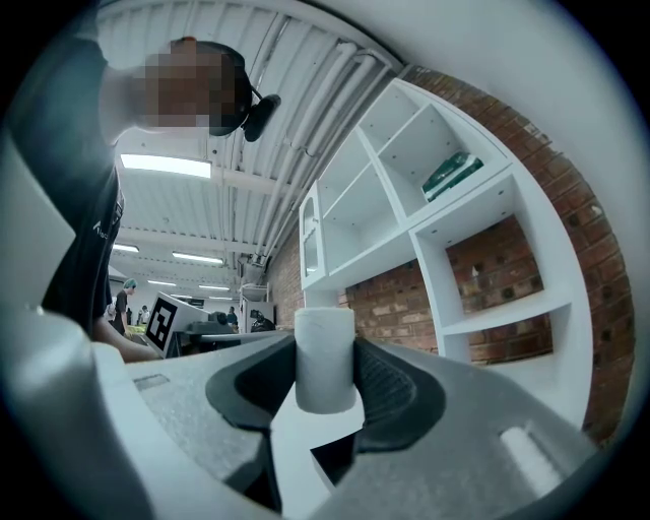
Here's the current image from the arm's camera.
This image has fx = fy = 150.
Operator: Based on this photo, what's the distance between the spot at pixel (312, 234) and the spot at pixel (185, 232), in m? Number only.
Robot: 3.651
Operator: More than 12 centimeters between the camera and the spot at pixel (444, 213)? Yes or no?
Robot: Yes
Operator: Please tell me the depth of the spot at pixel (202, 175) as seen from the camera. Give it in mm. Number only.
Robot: 1334
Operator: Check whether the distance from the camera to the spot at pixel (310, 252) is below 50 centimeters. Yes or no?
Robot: No
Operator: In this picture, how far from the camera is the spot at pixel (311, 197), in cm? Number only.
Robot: 100.6
